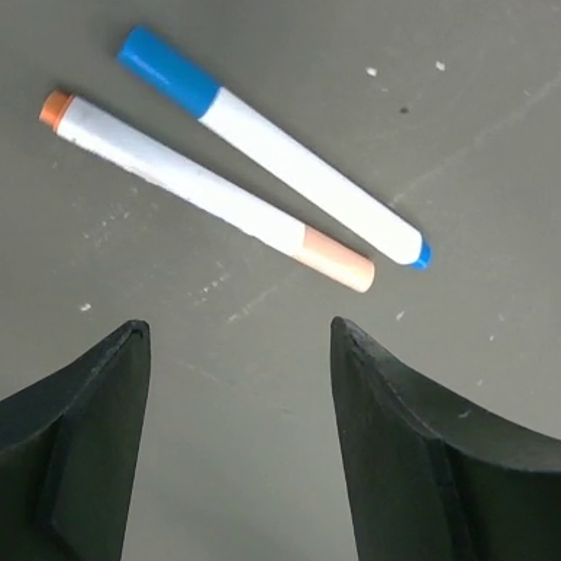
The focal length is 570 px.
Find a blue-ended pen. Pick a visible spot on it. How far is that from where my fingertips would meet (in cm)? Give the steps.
Where the fingertips would meet: at (237, 331), depth: about 14.9 cm
Blue-ended pen: at (147, 55), depth: about 16.4 cm
Ahead = object depth - fingertip depth = 16.4 - 14.9 = 1.5 cm
Right of the fingertips: about -2.6 cm
Down from the fingertips: about -7.8 cm
Straight-line distance = sqrt(ahead^2 + right^2 + down^2) = sqrt(1.5^2 + (-2.6)^2 + (-7.8)^2) = 8.4 cm
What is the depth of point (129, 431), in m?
0.12
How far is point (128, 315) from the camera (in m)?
0.22
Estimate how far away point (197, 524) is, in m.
0.27
